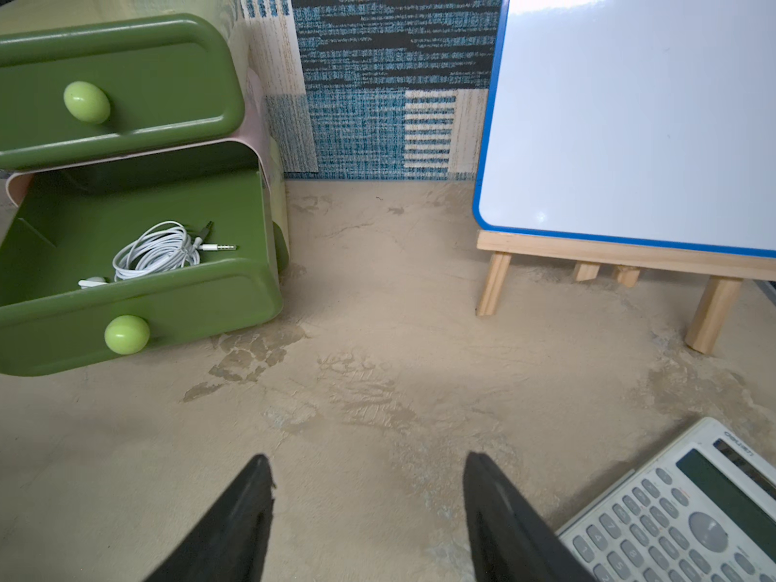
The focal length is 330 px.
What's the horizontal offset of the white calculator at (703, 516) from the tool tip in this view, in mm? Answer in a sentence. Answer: The left-right offset of the white calculator at (703, 516) with respect to the end effector is 205 mm right.
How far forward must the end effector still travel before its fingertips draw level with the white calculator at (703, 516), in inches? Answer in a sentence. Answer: For the fingertips to be even with the white calculator at (703, 516), the arm must advance 2.4 in.
